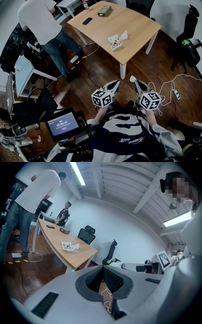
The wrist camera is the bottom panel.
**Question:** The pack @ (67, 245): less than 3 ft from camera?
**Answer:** yep

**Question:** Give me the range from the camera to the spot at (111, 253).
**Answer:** It's about 4.8 ft away.

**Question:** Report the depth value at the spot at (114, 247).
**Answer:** Looks like 5.3 ft.

